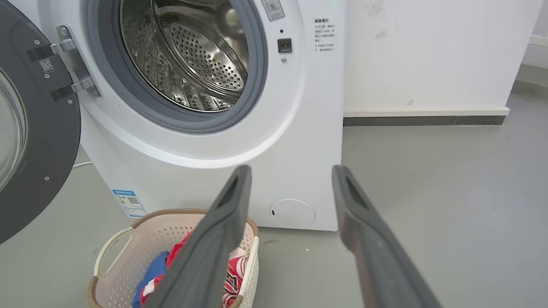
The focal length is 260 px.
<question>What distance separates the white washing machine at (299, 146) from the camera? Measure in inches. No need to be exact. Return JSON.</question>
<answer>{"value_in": 20}</answer>
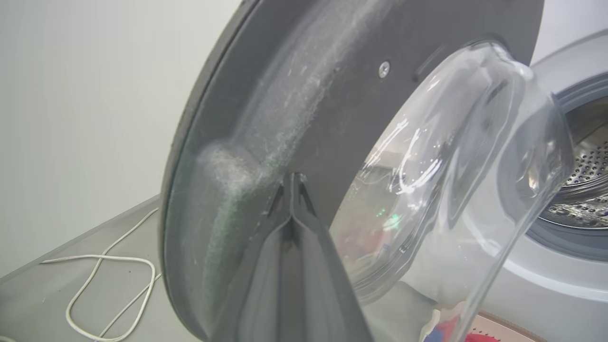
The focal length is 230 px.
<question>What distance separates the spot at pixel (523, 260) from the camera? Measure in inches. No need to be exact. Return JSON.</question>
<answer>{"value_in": 18}</answer>
